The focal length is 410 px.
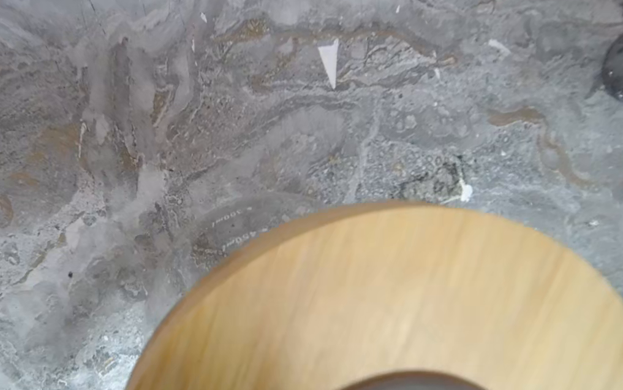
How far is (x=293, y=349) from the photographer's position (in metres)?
0.077

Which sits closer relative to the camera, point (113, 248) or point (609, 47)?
point (113, 248)

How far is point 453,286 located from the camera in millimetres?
88

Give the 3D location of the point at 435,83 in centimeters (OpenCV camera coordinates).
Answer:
(5.5, -4.9, 22.9)

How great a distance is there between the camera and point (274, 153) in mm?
204

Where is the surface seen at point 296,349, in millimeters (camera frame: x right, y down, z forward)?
(-3, 27, 77)

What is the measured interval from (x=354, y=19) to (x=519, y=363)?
0.528 ft

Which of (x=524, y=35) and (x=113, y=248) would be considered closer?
(x=113, y=248)

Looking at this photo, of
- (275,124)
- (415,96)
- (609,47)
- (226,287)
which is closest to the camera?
(226,287)

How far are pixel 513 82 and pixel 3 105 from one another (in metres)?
0.245

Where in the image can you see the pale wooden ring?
(385, 313)

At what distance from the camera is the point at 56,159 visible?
16.9 centimetres

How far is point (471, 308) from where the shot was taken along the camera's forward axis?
9.0 cm

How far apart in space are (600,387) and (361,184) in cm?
13.2

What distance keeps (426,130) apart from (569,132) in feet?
0.250

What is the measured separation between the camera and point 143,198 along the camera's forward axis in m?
0.184

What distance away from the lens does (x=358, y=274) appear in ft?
0.264

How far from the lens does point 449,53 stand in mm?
230
